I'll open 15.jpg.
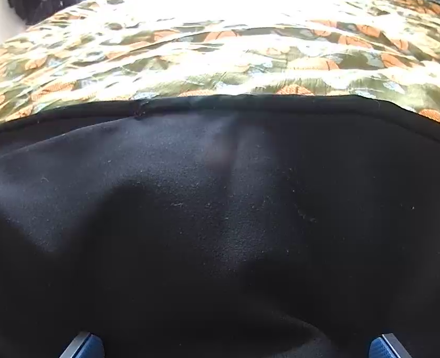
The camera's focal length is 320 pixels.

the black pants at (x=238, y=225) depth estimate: 115 millimeters
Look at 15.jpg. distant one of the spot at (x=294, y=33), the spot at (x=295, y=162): The spot at (x=294, y=33)
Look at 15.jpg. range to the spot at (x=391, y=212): 119 millimeters
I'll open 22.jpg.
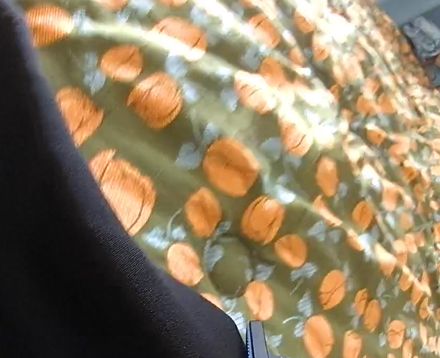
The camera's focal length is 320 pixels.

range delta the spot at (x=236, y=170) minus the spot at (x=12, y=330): 139 millimeters
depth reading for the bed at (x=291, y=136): 267 millimeters
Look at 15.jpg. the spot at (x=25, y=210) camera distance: 119 millimeters
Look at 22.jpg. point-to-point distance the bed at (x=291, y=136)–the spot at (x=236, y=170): 75 millimeters
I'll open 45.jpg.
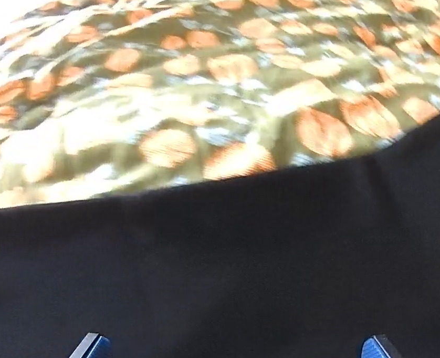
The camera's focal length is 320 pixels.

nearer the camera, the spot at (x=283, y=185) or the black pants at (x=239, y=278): The black pants at (x=239, y=278)
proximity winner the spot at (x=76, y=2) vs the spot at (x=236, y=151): The spot at (x=236, y=151)
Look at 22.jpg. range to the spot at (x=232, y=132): 221 millimeters
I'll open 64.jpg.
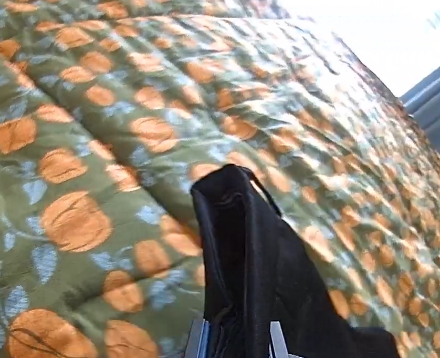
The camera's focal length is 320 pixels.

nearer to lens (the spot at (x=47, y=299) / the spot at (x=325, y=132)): The spot at (x=47, y=299)
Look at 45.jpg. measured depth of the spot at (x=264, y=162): 220 millimeters
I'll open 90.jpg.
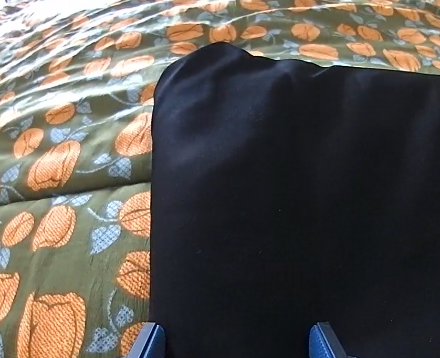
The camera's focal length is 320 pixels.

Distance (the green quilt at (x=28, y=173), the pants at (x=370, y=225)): 242 millimeters
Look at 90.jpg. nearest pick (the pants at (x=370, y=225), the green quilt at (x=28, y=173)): The pants
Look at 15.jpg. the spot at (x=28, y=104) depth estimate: 226 millimeters
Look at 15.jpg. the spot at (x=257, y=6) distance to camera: 499 millimeters
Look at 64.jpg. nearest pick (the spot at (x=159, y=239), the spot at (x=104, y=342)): The spot at (x=104, y=342)
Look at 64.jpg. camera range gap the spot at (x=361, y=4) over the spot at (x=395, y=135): 1146 millimeters
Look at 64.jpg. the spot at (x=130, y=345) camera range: 176 millimeters
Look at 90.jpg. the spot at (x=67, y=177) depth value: 219 millimeters
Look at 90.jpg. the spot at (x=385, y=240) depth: 127 millimeters
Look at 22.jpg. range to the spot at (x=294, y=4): 439 millimeters
